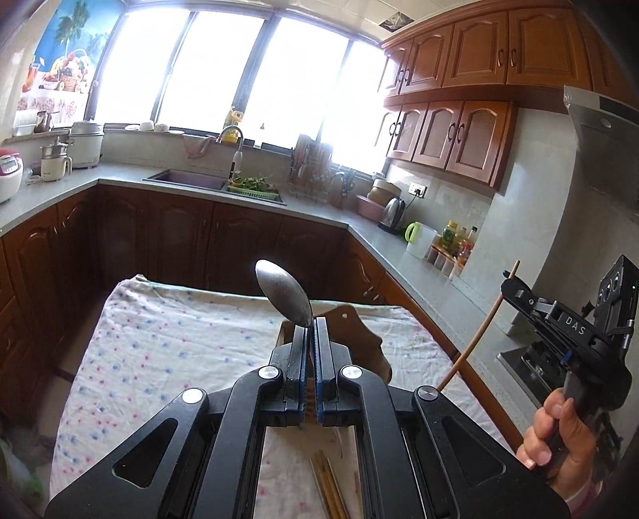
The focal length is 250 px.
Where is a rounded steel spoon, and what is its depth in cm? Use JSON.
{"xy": [284, 294], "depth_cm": 9.8}
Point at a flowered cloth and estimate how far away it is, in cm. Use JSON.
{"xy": [160, 331], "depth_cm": 37.9}
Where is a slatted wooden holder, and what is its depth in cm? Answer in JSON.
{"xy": [362, 325], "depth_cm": 31.8}
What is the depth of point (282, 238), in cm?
131.1
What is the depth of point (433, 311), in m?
0.68
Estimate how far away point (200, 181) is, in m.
1.44
